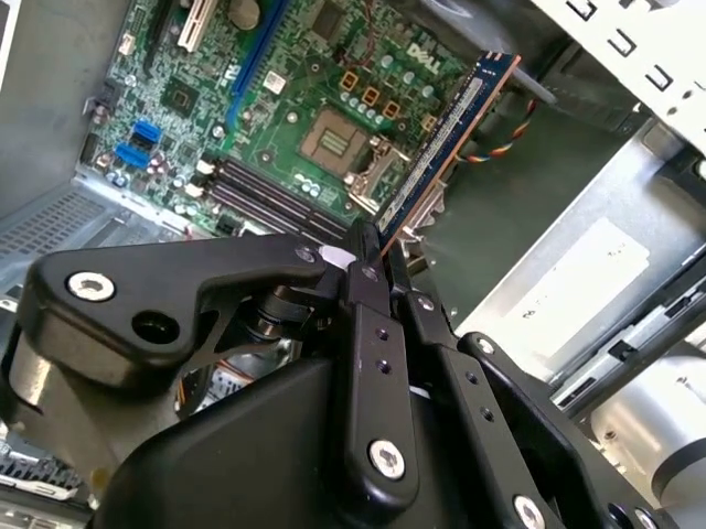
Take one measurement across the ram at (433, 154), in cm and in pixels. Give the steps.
Physical size ≈ 6.8 cm
Opposite edges: (378, 235), (504, 52)
Apparent size = √((504 - 378)² + (235 - 52)²) = 222 px
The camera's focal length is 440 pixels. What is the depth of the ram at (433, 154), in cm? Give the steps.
Distance = focal length × physical size / apparent size = 440 × 6.8 / 222 = 13.5 cm
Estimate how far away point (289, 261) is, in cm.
10.5
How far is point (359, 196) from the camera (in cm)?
34.8
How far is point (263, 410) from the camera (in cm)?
6.9
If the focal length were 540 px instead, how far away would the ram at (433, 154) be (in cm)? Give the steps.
Distance = focal length × physical size / apparent size = 540 × 6.8 / 222 = 16.5 cm
